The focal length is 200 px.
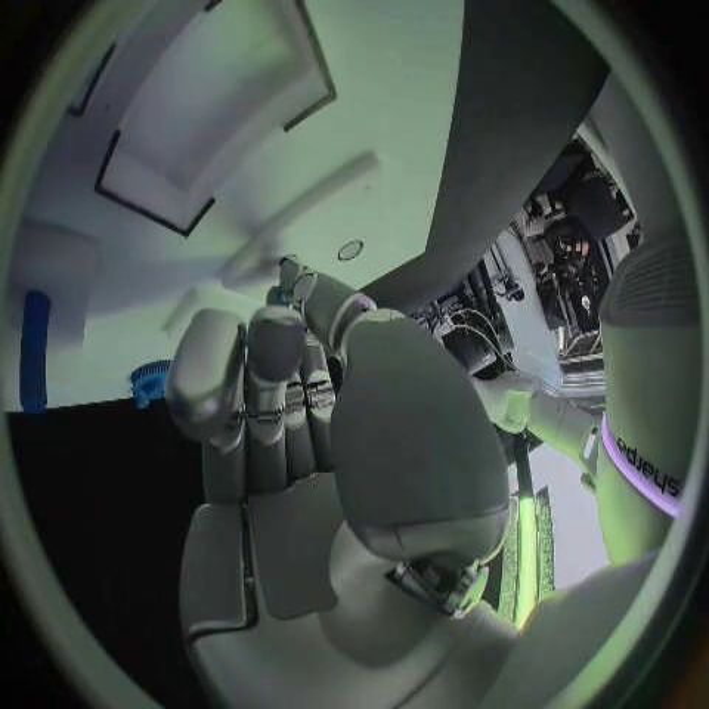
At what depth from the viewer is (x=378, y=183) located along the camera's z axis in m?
0.11

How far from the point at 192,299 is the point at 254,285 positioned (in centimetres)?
4.6

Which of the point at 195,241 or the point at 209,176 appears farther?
the point at 195,241

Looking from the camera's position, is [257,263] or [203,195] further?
[257,263]

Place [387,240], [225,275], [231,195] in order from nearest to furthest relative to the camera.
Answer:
[231,195] → [225,275] → [387,240]

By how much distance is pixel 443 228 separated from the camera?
0.640ft

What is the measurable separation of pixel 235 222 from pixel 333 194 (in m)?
0.05

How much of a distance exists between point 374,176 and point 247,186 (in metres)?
0.07

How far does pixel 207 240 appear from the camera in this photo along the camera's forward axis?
0.269 ft

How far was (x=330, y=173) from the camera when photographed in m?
0.09

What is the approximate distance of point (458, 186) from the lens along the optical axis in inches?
5.31

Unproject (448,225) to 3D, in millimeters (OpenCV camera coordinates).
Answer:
(112, -115, 192)

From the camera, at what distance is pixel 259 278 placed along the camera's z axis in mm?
129

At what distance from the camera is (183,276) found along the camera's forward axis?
91mm

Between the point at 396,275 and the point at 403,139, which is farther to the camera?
the point at 396,275

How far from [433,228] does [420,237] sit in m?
0.02

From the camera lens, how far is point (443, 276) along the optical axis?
15.69 inches

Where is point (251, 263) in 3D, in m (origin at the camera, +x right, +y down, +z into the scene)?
(-0.062, -0.045, 0.112)

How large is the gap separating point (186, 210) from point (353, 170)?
0.08 metres

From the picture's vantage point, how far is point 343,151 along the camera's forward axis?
0.255ft

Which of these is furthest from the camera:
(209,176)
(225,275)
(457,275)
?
(457,275)

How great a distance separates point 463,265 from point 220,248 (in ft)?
1.42

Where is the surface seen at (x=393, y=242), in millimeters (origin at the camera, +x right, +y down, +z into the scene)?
(43, -85, 182)
